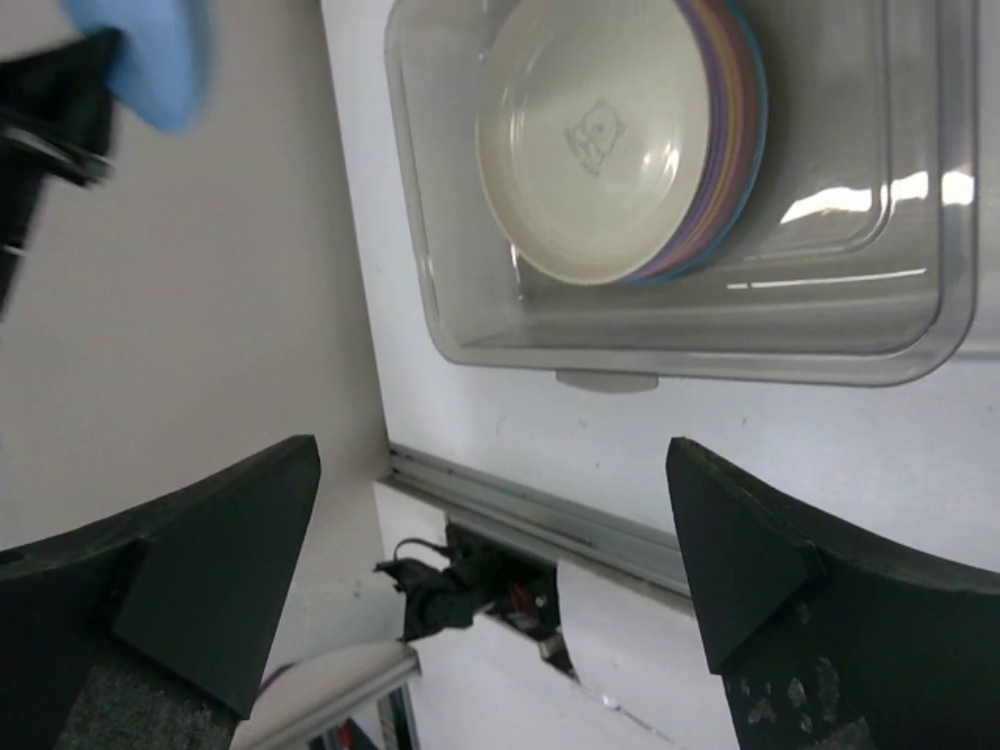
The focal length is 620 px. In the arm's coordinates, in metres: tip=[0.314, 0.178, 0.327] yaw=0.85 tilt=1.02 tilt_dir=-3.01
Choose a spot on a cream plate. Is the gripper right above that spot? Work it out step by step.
Cream plate: at (600, 141)
Where the gripper would land: (928, 314)
Error right in the image ≈ -0.197 m
Error up in the image ≈ 0.096 m
Image right, in the arm's axes = (cos(yaw), sin(yaw)) = (cos(0.85), sin(0.85)) = (0.660, 0.751)
Image up, in the arm's axes = (-sin(yaw), cos(yaw)) = (-0.751, 0.660)
Move = error right * image right + error up * image up = -0.197 * (0.660, 0.751) + 0.096 * (-0.751, 0.660) = (-0.202, -0.085) m
Goal = tip + move = (0.314, 0.178) + (-0.202, -0.085) = (0.112, 0.093) m
Distance to move = sqrt((-0.202)^2 + (-0.085)^2) = 0.219 m
Lined up (within 0.02 m)? 0.219 >= 0.02, so no
